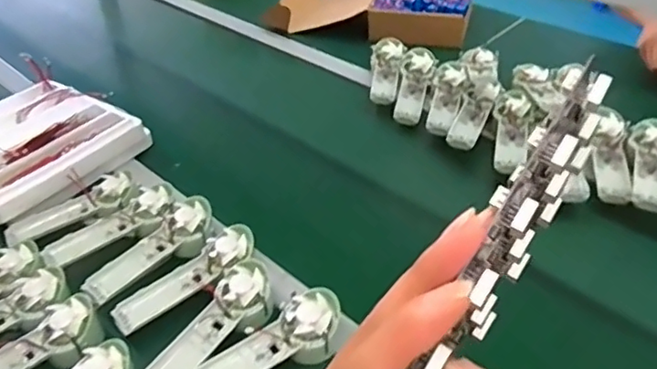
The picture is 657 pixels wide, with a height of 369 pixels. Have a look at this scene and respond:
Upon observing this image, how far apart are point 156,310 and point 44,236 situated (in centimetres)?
22.2

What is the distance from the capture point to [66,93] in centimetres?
97.7

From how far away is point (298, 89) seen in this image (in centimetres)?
171.7

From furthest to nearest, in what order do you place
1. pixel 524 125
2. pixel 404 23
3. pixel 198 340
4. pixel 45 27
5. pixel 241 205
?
pixel 45 27, pixel 241 205, pixel 404 23, pixel 524 125, pixel 198 340

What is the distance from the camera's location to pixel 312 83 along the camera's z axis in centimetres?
168.2

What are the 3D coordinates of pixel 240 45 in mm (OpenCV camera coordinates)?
(-256, -409, 1658)

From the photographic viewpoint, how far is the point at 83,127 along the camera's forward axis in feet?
2.905

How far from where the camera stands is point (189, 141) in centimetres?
134.5

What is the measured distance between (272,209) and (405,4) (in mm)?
495

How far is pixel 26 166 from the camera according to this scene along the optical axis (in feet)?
2.710

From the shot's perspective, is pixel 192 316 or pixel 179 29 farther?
pixel 179 29

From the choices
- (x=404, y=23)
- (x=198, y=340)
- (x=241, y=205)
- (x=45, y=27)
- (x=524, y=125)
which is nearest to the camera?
(x=198, y=340)

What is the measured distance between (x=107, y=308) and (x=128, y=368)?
3.56 inches

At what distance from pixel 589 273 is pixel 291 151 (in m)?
0.662

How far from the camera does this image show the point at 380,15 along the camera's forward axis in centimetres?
112.7

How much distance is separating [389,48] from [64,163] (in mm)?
585

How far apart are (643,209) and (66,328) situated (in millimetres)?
699

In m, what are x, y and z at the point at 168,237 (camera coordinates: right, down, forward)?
(-0.204, 0.066, 0.742)

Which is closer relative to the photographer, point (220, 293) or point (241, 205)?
point (220, 293)

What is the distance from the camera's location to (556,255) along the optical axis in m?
0.676

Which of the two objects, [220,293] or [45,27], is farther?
[45,27]

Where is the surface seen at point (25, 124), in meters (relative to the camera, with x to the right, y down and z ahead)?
(-0.490, -0.098, 0.924)

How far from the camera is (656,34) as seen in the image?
36.91 inches
